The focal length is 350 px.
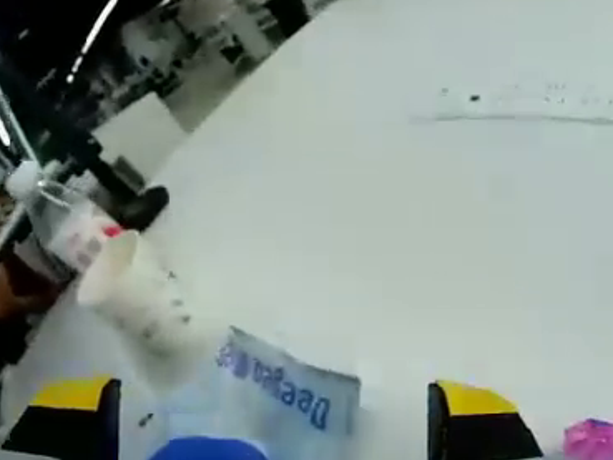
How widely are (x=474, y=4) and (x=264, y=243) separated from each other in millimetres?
451

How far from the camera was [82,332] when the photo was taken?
349 mm

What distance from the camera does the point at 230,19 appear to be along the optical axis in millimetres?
3413

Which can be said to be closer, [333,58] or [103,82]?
[333,58]

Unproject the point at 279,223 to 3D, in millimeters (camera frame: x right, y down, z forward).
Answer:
(-22, -5, 290)

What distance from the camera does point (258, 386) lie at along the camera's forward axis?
0.171 metres

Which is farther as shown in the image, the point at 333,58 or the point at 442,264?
the point at 333,58

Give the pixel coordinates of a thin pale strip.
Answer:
(582, 102)

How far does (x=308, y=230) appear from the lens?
0.872 feet

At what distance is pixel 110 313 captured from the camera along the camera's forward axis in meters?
0.200

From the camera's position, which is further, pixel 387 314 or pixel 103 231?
pixel 103 231

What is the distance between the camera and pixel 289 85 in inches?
20.25

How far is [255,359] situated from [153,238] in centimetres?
28.4

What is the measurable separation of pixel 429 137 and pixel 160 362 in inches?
10.94

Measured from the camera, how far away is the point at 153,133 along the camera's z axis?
5.908 feet

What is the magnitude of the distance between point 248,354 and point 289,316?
4.2 centimetres

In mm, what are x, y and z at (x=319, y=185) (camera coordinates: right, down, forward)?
(12, -38, 296)

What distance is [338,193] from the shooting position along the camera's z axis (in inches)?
10.86
